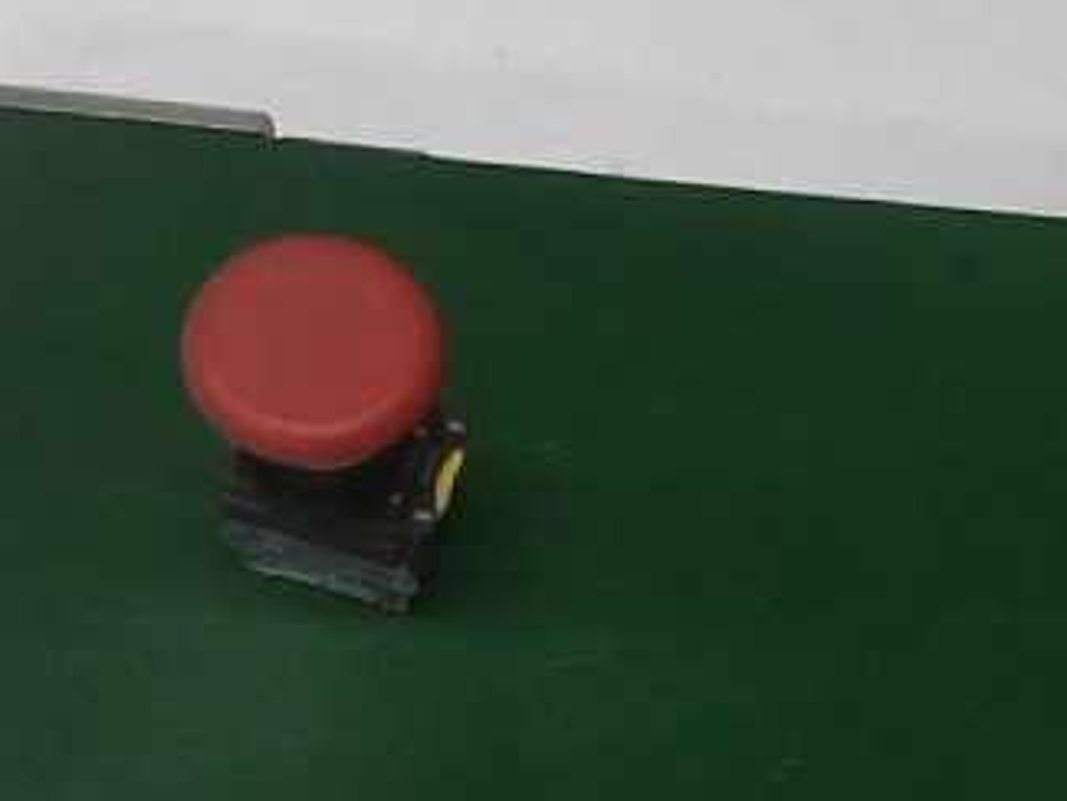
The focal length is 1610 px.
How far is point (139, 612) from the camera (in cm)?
29.9
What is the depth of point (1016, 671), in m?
0.31
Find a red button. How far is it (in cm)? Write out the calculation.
Location: (316, 336)
Edges: (182, 349), (441, 349)
Apparent size = 441 − 182 = 259 px
Physical size ≈ 3.8 cm
Distance from the camera = focal length × physical size ÷ apparent size = 1610 × 3.8 ÷ 259 = 23.6 cm
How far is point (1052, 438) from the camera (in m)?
0.33
